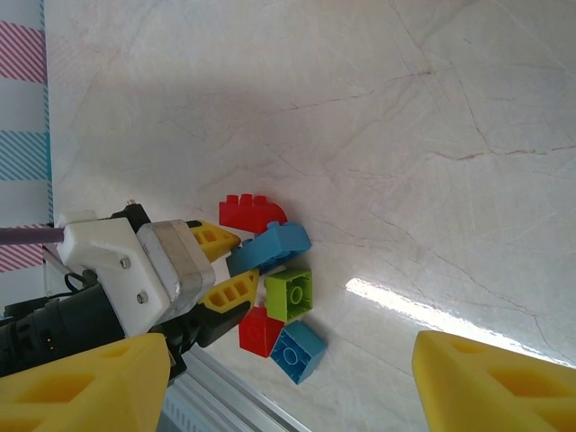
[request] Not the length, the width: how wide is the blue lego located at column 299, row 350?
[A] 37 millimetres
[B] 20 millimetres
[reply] [A] 37 millimetres
